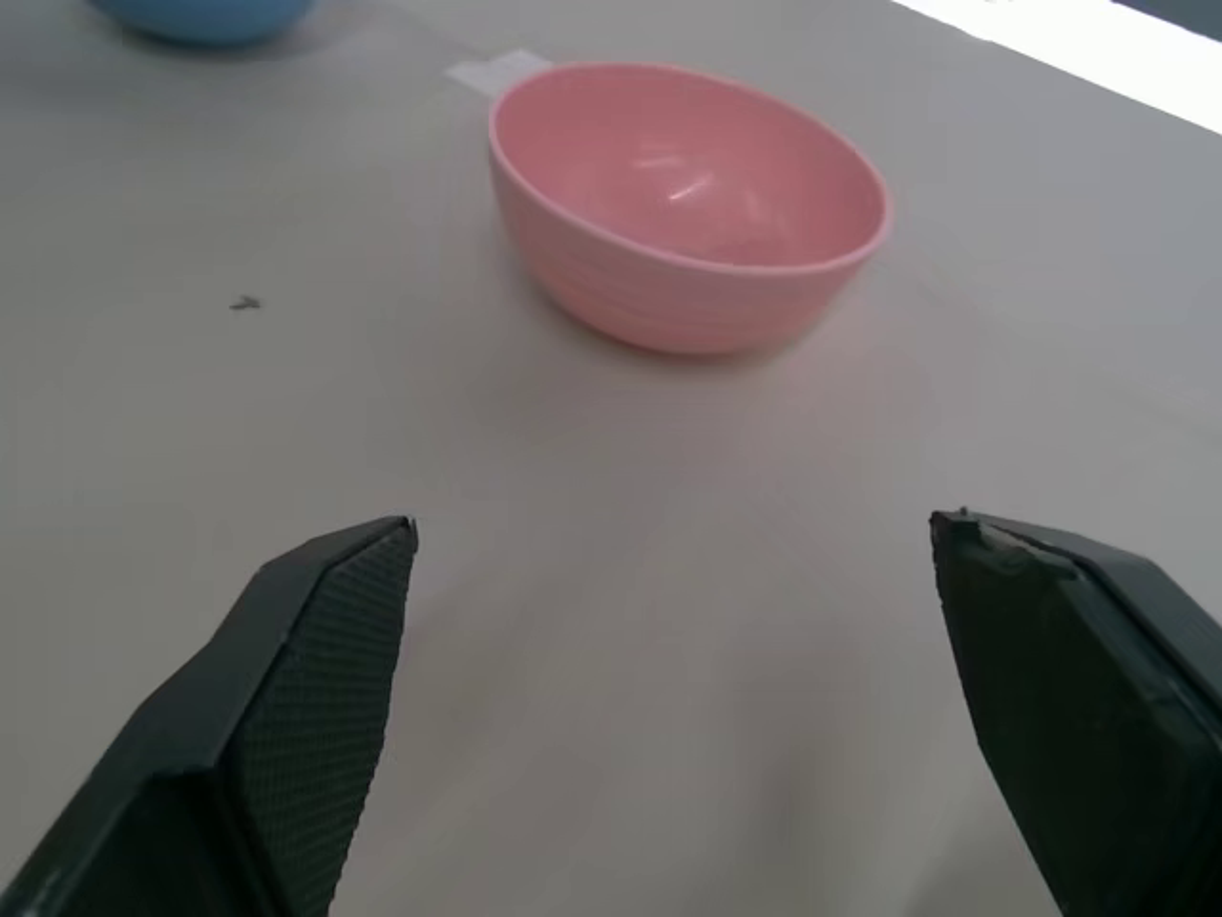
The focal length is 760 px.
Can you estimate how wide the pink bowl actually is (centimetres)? Somewhere near 12.5 cm.
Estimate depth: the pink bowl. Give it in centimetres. 29.1 cm.
